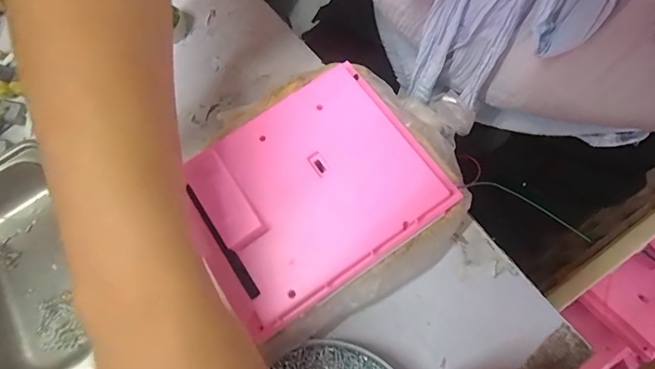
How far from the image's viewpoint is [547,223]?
0.429 meters

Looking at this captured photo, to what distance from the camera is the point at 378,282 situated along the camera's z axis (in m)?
0.258

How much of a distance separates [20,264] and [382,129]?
30.1cm

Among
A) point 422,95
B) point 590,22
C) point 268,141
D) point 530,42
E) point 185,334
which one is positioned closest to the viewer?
point 185,334

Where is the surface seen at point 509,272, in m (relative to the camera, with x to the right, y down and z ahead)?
(0.130, 0.063, 0.286)

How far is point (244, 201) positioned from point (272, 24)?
0.661ft

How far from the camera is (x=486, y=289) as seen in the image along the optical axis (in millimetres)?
286

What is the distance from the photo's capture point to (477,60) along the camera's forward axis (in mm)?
261

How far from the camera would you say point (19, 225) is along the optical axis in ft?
1.066

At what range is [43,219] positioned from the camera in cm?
32.5

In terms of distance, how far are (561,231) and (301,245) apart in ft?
1.031

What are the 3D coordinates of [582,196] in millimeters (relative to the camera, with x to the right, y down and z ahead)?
(265, 12, 417)

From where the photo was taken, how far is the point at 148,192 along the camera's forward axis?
179 millimetres

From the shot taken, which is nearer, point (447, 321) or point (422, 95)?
point (447, 321)

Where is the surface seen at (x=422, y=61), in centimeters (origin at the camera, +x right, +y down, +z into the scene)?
(6.8, -8.8, 28.7)

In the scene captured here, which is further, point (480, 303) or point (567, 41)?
point (480, 303)

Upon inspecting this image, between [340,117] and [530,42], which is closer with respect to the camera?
[530,42]

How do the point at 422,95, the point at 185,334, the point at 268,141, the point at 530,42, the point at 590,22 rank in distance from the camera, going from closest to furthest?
the point at 185,334, the point at 590,22, the point at 530,42, the point at 268,141, the point at 422,95

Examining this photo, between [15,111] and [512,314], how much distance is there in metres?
0.437

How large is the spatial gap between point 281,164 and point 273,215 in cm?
3.5

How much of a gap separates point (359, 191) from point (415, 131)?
68 mm

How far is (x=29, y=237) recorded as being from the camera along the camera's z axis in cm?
32.4

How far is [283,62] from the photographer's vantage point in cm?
35.6
